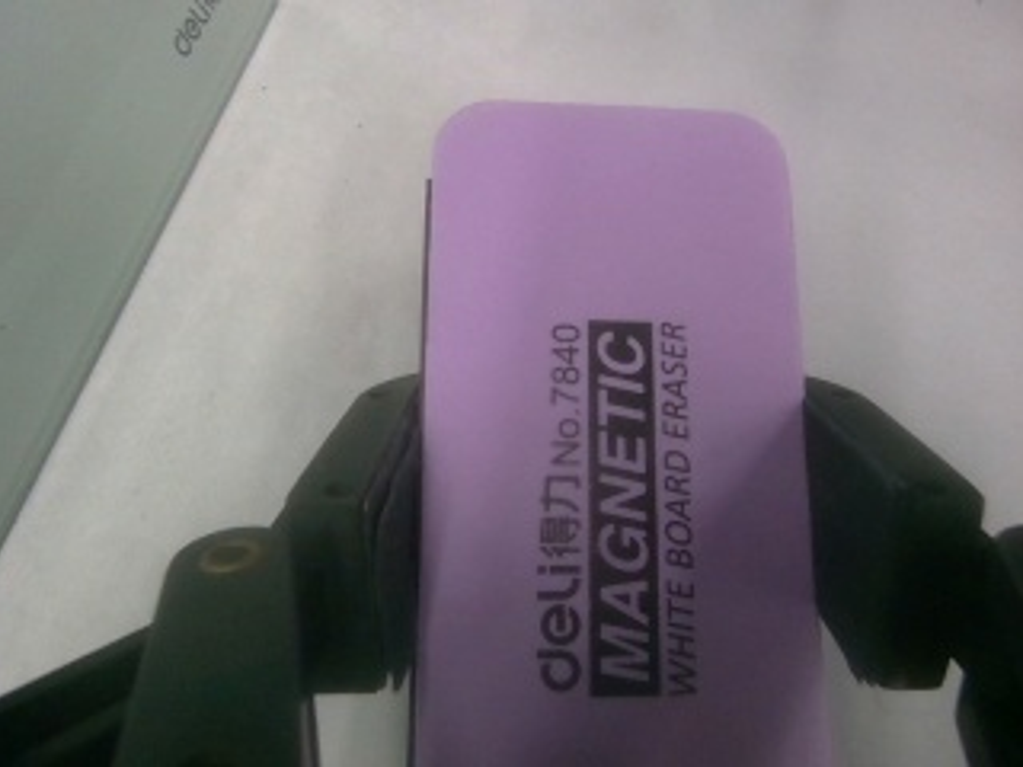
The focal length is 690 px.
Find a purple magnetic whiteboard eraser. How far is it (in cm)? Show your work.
Pixel: (612, 433)
Edge pixels: (426, 434), (800, 434)
Apparent size = 800 - 426 = 374 px
True size ≈ 4.2 cm
Distance from the camera = focal length × true size / apparent size = 690 × 4.2 / 374 = 7.7 cm
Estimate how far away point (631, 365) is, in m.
0.08
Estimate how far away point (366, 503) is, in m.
0.07
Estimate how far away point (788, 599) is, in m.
0.07
